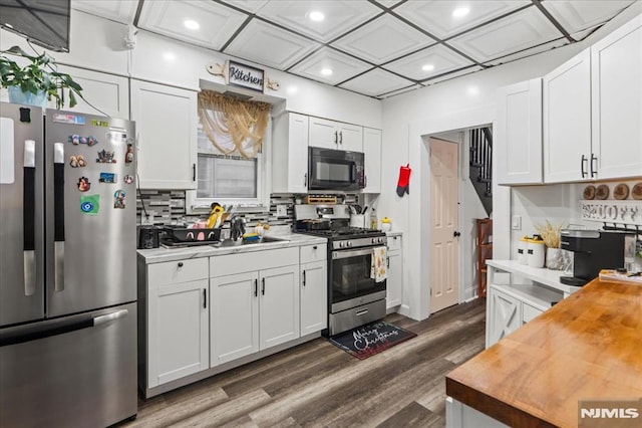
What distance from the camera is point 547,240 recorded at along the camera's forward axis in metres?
2.55

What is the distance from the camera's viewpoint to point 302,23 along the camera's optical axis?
7.93 feet

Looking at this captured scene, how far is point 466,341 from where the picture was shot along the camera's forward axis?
3232 millimetres

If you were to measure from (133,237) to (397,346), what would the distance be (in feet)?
7.88

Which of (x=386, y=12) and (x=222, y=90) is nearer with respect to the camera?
(x=386, y=12)

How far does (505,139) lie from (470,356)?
190cm

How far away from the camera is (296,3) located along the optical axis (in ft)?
7.11

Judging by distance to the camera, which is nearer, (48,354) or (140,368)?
(48,354)

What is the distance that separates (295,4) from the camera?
7.14 ft

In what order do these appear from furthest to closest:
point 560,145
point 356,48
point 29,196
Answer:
1. point 356,48
2. point 560,145
3. point 29,196

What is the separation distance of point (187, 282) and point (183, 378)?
70cm

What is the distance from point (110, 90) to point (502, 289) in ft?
10.7

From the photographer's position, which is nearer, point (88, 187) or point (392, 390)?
point (88, 187)

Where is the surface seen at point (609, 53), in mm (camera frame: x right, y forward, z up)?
(1709, 1974, 948)

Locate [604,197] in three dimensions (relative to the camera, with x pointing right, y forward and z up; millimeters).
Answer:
(2050, 2410, 120)

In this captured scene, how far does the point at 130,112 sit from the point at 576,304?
2905 mm

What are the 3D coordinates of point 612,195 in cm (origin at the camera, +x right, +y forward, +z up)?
(207, 236, 13)

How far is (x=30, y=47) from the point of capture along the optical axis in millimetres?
2146

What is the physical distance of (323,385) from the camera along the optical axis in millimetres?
2461

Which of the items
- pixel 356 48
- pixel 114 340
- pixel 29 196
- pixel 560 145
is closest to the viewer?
pixel 29 196

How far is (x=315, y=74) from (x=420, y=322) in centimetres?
289

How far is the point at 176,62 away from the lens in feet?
8.77

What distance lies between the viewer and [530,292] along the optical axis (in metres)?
2.46
